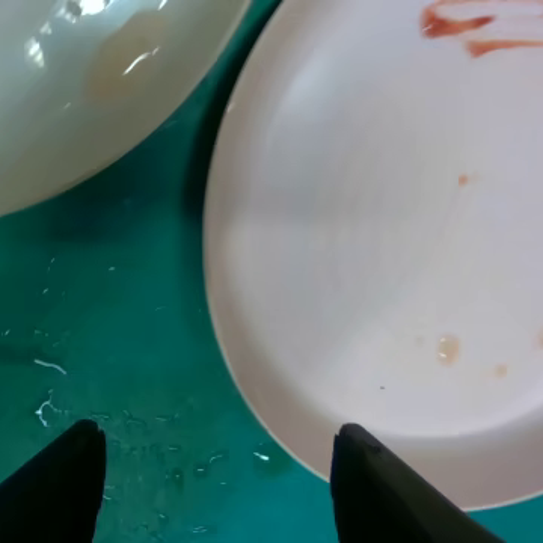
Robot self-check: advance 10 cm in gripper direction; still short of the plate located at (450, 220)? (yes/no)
no
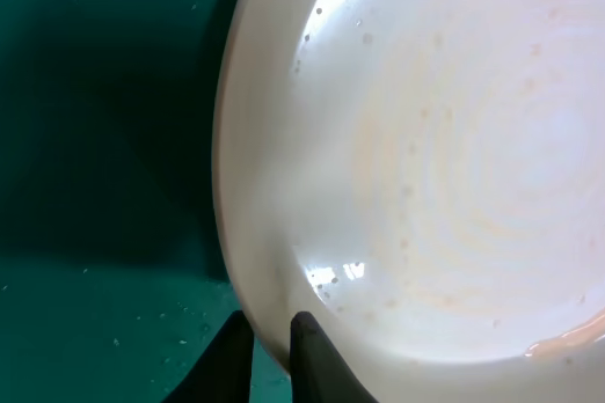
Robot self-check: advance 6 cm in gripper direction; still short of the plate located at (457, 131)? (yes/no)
no
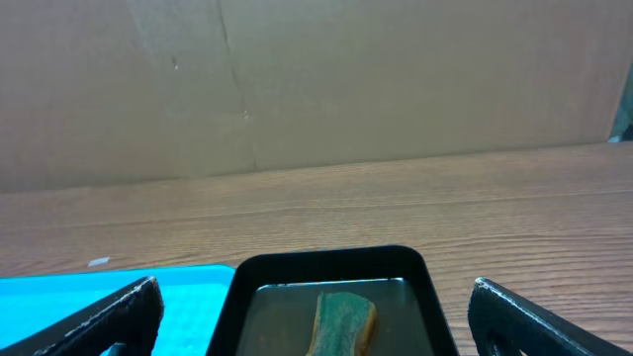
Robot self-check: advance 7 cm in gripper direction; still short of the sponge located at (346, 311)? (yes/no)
yes
